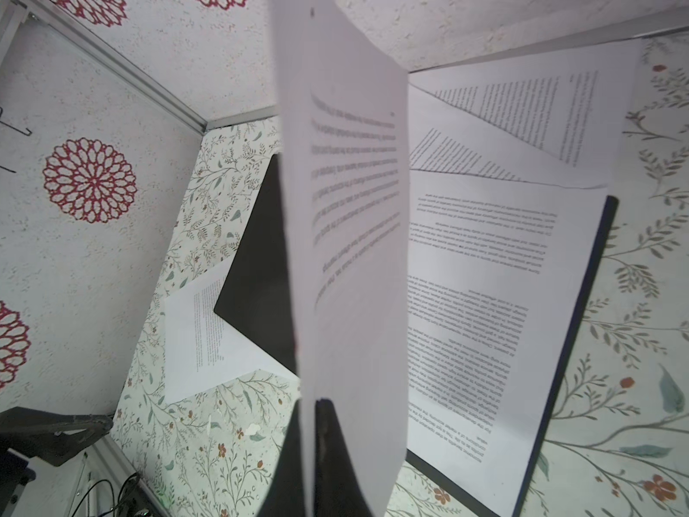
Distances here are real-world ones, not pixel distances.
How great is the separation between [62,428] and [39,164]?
0.55 m

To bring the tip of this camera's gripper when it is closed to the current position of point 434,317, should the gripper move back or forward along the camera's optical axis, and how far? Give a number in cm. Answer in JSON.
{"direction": "forward", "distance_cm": 25.0}

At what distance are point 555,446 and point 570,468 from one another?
1.6cm

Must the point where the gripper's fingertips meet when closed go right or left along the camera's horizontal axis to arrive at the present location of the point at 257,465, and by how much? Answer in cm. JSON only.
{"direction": "left", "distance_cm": 11.5}

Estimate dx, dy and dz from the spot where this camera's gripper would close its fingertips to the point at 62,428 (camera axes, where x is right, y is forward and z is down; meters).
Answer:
(-0.222, 0.123, 0.083)

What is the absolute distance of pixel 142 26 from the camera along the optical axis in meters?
0.48

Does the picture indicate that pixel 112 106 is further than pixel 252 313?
Yes

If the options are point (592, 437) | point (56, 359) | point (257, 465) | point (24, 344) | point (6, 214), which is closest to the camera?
point (592, 437)

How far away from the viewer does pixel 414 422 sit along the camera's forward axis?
12.94 inches

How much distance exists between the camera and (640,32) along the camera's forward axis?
1.071 feet

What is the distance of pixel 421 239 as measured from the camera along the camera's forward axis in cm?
37.5

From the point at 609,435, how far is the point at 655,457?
0.03m

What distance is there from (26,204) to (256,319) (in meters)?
0.50

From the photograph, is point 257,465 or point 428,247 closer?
point 428,247

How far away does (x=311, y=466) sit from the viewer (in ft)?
0.23

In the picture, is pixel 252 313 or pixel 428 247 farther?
pixel 252 313

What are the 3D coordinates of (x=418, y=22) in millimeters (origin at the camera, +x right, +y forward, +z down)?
(99, 398, -301)

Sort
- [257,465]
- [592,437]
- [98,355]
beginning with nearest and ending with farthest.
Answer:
[592,437], [257,465], [98,355]

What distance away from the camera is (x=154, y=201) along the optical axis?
2.258 feet

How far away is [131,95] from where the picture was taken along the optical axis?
0.62 metres

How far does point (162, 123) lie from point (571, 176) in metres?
0.82

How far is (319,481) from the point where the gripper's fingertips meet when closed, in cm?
2.6

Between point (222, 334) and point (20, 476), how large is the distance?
288 mm

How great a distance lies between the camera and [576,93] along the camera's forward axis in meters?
0.34

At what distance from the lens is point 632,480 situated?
252mm

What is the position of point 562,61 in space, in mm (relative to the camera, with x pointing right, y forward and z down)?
(245, 349, -210)

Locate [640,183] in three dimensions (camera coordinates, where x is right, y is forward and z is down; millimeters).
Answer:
(271, 294, -65)
